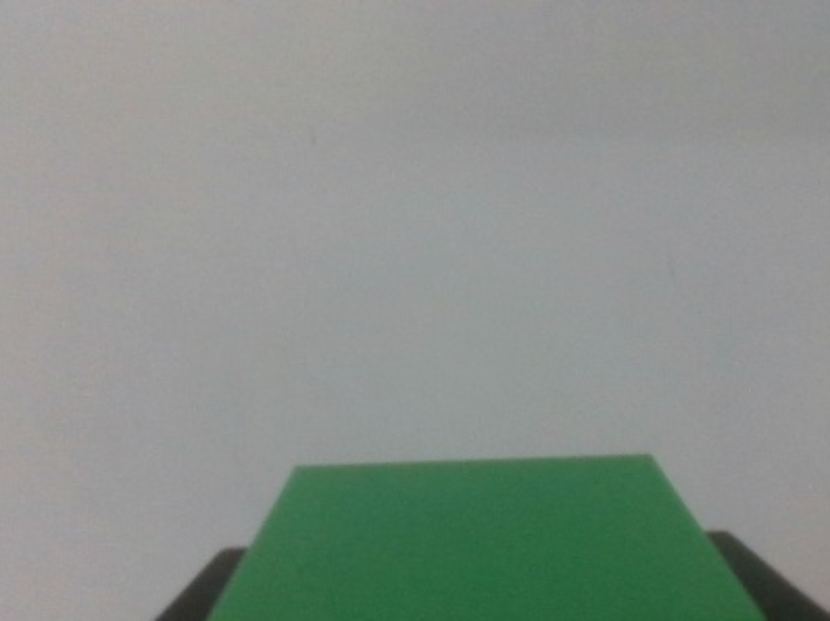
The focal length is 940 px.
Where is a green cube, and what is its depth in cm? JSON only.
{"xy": [491, 605], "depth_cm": 9.3}
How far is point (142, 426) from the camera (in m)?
0.26
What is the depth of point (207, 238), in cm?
26.3
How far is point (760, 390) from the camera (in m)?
0.27
